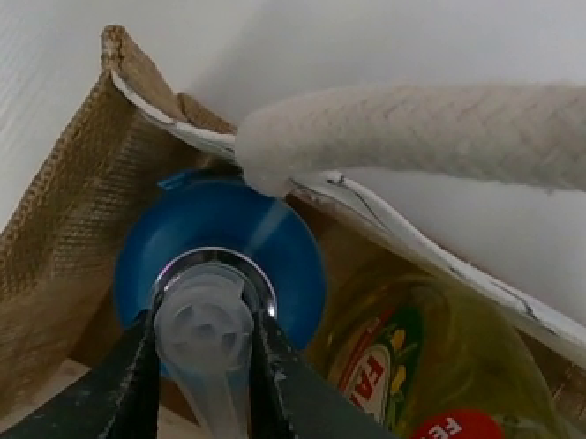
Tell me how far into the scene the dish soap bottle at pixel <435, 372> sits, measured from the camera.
The depth is 0.190 meters.
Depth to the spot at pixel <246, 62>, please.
About 0.305 meters.
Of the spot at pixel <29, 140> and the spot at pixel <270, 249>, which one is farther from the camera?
The spot at pixel <29, 140> is farther.
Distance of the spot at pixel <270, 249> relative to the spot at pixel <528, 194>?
Just about 0.185 meters.
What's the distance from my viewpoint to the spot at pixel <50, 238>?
0.172 meters, roughly.
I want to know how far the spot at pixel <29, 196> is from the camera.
Roughly 0.151 meters from the viewpoint.
